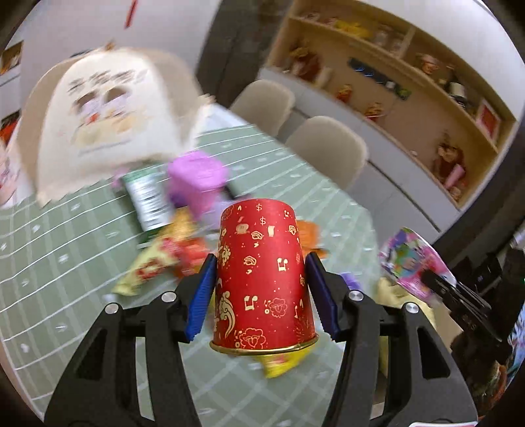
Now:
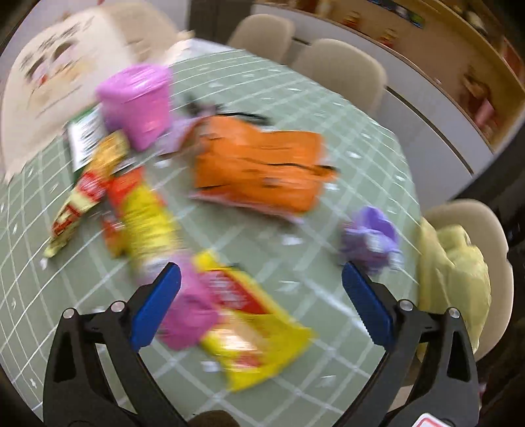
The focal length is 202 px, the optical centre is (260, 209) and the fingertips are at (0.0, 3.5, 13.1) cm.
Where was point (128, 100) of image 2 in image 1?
[201, 190]
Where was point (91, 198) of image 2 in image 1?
[175, 258]
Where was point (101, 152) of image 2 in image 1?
[179, 225]
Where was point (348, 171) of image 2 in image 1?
[331, 248]
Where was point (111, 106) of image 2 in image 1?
[180, 186]
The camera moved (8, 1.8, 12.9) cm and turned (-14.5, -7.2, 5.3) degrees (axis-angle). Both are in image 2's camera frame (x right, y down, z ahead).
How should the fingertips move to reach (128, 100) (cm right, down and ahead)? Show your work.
In image 1: (201, 190)
Lens distortion: too large to triangulate
Depth by eye ≈ 14.9 cm
Right of the camera ≈ -13.3 cm
Down from the camera ≈ -11.0 cm
From the fingertips = (right, down, depth) − fingertips = (-13.3, -11.0, 14.9) − (0.0, 3.5, 13.1) = (-13.3, -14.5, 1.8) cm
Between the fingers? no
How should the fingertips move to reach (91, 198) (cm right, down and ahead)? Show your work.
In image 1: (175, 258)
Lens distortion: too large to triangulate
Depth by eye ≈ 14.2 cm
Right of the camera ≈ -16.2 cm
Down from the camera ≈ -1.0 cm
From the fingertips = (right, down, depth) − fingertips = (-16.2, -1.0, 14.2) − (0.0, 3.5, 13.1) = (-16.2, -4.5, 1.1) cm
Between the fingers? no
